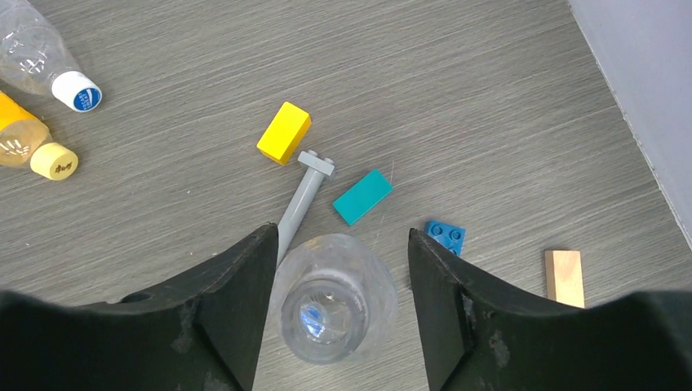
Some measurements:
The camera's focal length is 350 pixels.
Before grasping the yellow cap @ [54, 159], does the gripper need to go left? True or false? True.
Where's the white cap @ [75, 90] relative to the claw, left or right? Left.
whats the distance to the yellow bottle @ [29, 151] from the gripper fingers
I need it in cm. 32.4 cm.
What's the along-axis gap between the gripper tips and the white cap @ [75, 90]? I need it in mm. 186 mm.
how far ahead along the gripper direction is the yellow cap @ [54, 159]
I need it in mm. 133 mm.
